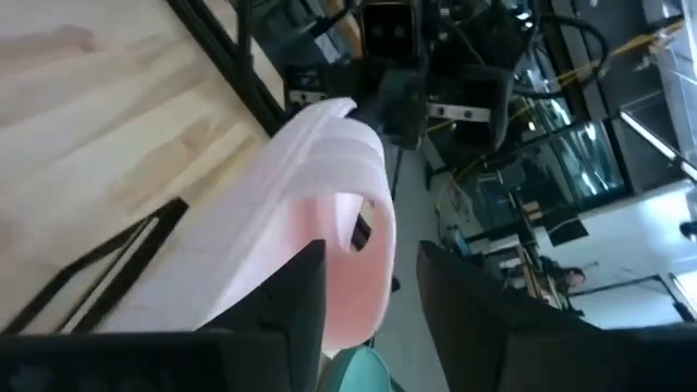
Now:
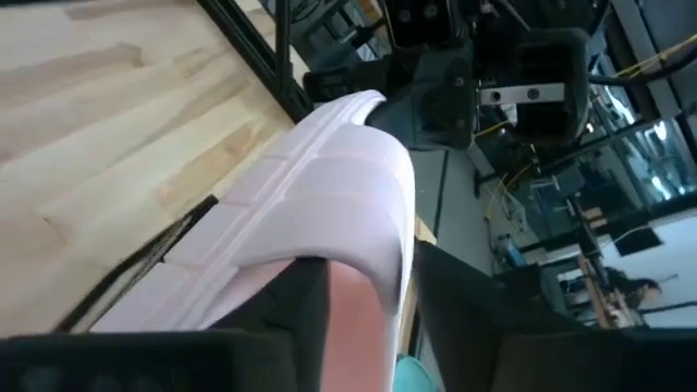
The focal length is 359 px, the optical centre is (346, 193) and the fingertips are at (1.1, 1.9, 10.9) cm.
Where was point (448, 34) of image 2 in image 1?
[410, 52]
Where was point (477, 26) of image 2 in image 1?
[434, 48]
